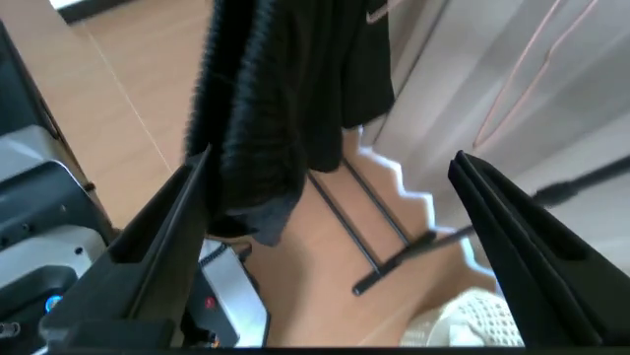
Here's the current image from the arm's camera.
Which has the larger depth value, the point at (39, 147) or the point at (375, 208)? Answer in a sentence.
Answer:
The farther one is the point at (375, 208).
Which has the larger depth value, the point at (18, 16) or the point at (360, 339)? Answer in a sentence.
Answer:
The farther one is the point at (18, 16).
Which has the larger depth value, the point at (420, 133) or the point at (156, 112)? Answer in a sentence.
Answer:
The farther one is the point at (156, 112).
